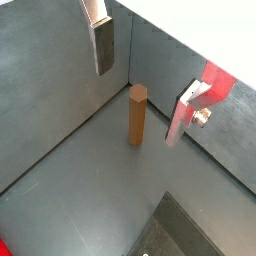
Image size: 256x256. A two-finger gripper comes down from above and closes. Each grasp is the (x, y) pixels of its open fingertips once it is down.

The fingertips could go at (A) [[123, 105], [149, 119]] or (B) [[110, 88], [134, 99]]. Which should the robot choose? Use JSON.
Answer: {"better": "A", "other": "finger_hits_object"}

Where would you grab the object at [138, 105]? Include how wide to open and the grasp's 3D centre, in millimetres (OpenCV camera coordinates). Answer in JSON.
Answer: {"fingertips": [[122, 107], [151, 111]], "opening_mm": 52, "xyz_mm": [22, -27, 282]}

